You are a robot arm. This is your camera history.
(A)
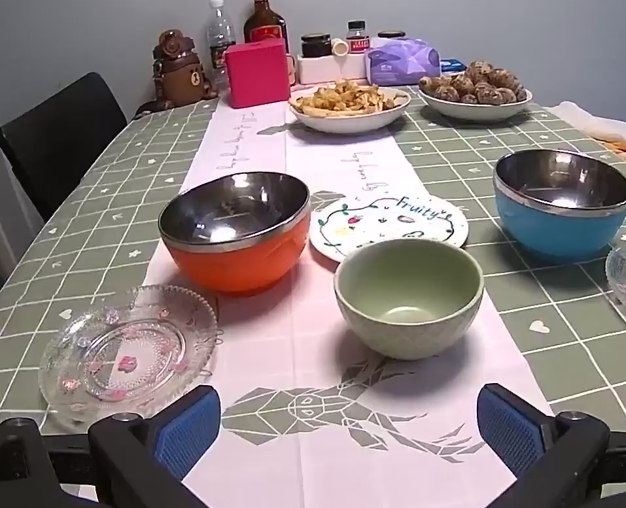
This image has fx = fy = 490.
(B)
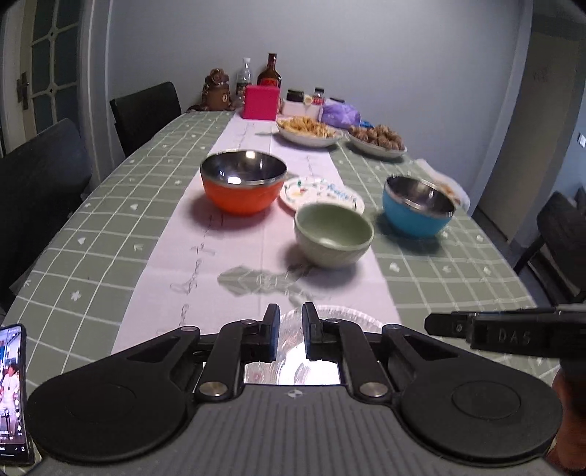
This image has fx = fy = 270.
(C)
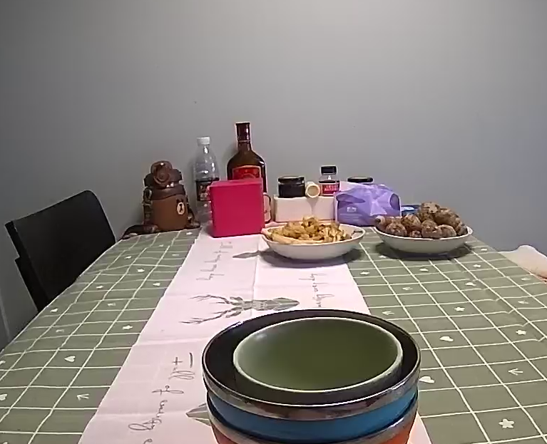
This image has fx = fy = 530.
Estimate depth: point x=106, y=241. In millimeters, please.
1222

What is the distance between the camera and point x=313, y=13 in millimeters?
1345

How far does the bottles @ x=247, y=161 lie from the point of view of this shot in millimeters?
1340

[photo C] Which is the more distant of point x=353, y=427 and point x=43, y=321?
point x=43, y=321

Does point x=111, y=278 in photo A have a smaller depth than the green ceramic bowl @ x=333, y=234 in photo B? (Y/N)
N

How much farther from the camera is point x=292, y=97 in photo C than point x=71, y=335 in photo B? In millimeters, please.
1180

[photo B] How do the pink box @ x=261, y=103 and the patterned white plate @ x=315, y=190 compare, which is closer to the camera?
patterned white plate

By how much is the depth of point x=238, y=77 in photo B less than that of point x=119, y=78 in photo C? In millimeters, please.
394

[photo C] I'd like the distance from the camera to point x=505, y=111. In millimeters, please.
1403

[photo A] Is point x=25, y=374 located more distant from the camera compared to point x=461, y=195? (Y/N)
N

